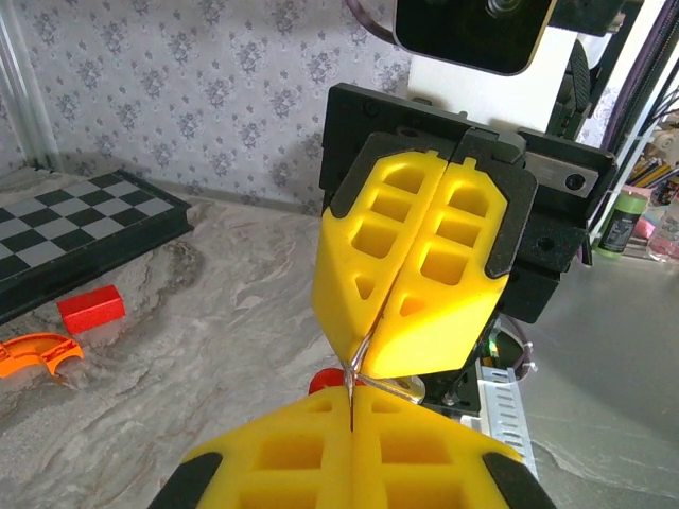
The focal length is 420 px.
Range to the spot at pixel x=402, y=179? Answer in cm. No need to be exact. 12 cm.
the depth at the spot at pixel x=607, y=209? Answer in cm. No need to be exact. 68 cm.
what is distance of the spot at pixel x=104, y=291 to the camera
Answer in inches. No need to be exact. 19 in.
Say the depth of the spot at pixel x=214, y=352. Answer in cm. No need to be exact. 46 cm.
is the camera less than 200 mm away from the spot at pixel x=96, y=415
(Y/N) N.
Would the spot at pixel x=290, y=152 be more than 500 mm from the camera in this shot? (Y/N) Y.
